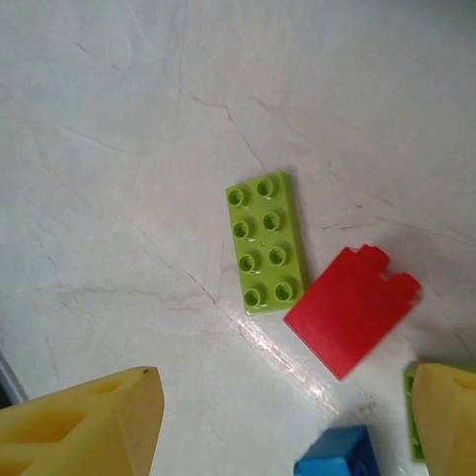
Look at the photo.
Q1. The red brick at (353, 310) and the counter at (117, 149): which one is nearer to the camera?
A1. The red brick

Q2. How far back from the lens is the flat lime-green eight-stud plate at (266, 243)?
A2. 18.0 cm

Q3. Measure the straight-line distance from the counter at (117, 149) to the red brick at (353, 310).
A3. 18.2 cm

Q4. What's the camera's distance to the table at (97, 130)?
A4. 25.1 cm

